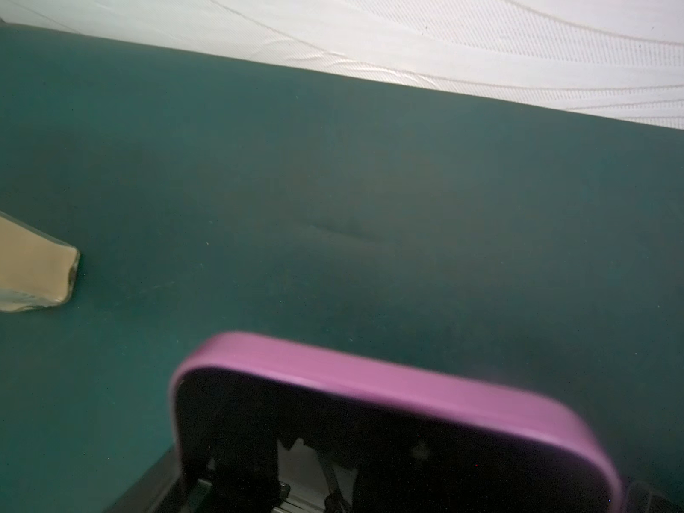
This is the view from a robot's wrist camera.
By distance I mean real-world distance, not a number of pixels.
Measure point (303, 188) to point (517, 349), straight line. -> About 19.5 cm, straight-line.
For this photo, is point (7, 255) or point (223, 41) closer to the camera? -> Point (7, 255) is closer.
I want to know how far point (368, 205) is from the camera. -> Somewhere near 23.6 cm.
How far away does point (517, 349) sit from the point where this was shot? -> 19.4 cm, roughly.
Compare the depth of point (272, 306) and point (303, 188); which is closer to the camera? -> Point (272, 306) is the nearer one.
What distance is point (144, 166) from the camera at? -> 25.5 cm.
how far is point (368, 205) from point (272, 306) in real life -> ~10.6 cm
